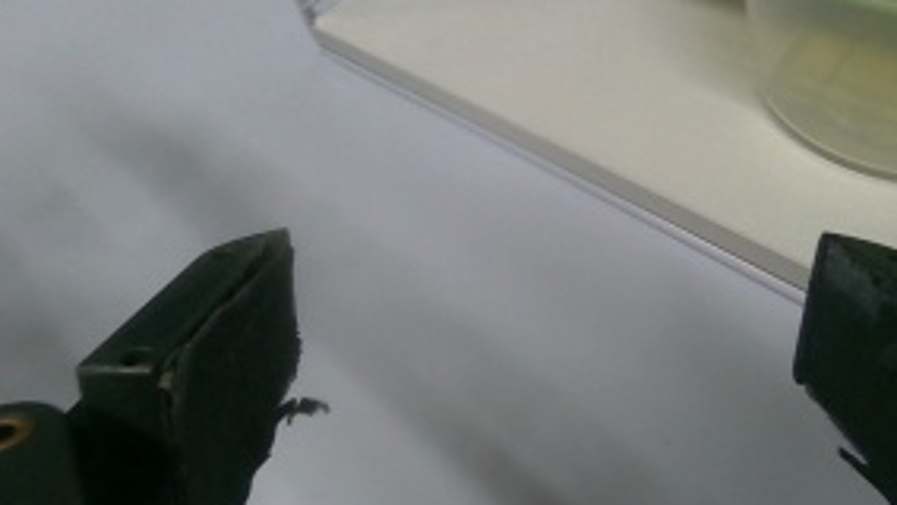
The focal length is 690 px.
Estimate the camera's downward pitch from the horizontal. 51 deg.
